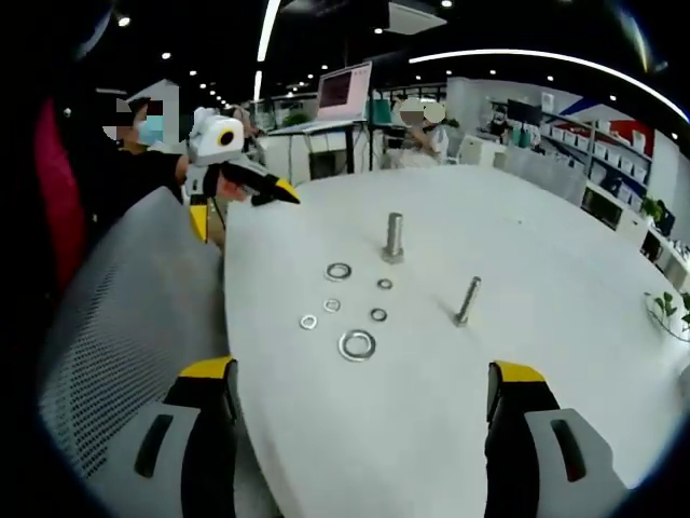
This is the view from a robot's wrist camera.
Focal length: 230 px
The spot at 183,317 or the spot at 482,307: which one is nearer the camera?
The spot at 183,317
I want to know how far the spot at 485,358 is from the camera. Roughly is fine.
20 centimetres
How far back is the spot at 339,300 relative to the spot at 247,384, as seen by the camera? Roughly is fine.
9 centimetres
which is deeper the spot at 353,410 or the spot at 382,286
The spot at 382,286
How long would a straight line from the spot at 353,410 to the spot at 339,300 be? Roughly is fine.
13 centimetres
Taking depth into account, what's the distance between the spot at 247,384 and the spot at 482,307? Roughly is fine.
28 centimetres
